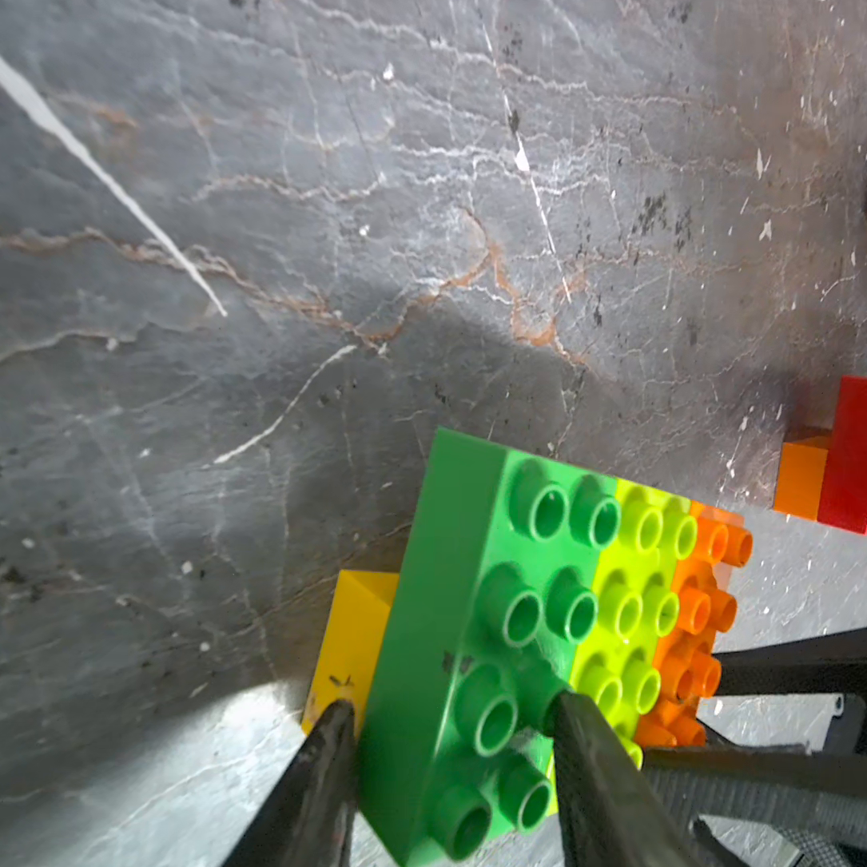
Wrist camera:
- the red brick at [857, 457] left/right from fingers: 173mm right
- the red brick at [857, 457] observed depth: 233mm
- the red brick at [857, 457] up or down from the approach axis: down
